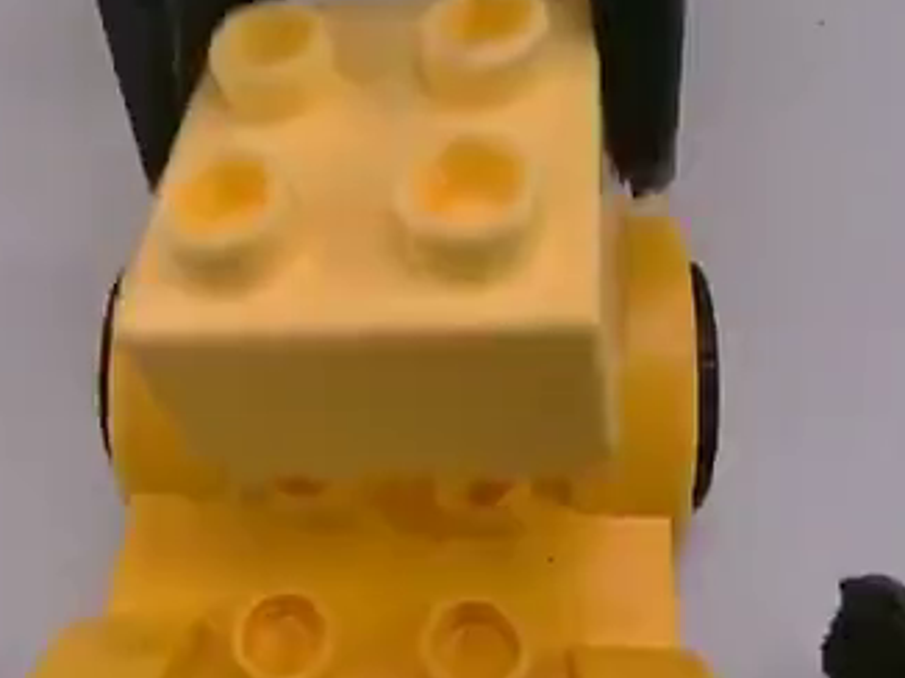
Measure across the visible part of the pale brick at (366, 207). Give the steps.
True span ~ 4.3 cm
Endpoints: (361, 1), (374, 476)
Span in the image = sqrt((374 - 361)**2 + (476 - 1)**2) = 475 px
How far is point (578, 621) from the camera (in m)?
0.095
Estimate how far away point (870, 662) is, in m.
0.086
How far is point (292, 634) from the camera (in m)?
0.096
